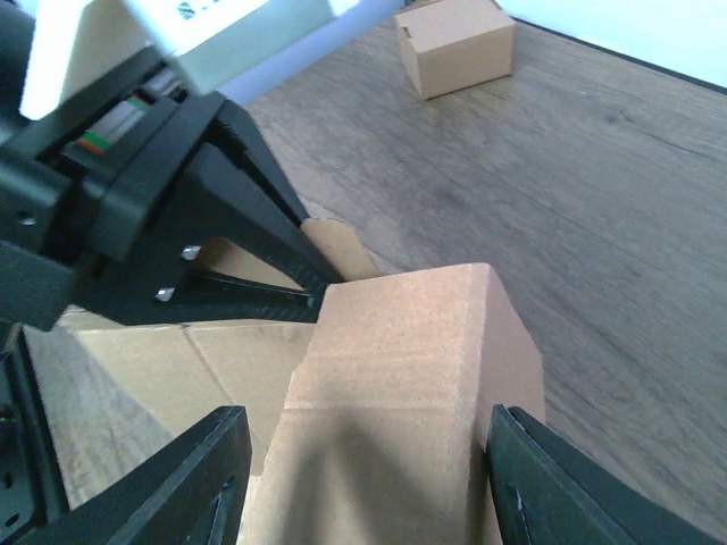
(1) Is the distance from the camera to the spot at pixel (117, 127) greater than the distance to the spot at pixel (562, 186)?
A) No
B) Yes
Solution: A
(2) how much farther is the spot at pixel (707, 35) compared to the spot at pixel (324, 281)
A) 304 mm
B) 1273 mm
C) 2605 mm
D) 622 mm
Solution: A
(3) Is the spot at pixel (75, 147) less than 50 mm out from the lens?
A) No
B) Yes
Solution: A
(4) Distance from camera to the spot at pixel (415, 200): does it exceed 290 mm?
A) Yes
B) No
Solution: A
(5) Say how far the spot at pixel (117, 127) is from the spot at pixel (562, 186).
A) 2294 mm
B) 408 mm
C) 1290 mm
D) 726 mm
Solution: B
(6) In this picture, how far from the camera is the spot at pixel (415, 75)?
A) 531 mm
B) 330 mm
Solution: A
(7) What is the true 3D distance from the spot at pixel (75, 147) to the spot at pixel (707, 35)?
A) 336 mm
B) 1053 mm
C) 190 mm
D) 594 mm
Solution: D
(8) What distance separates the spot at pixel (415, 75) from the spot at pixel (324, 281)?
A) 263 mm
B) 457 mm
Solution: B
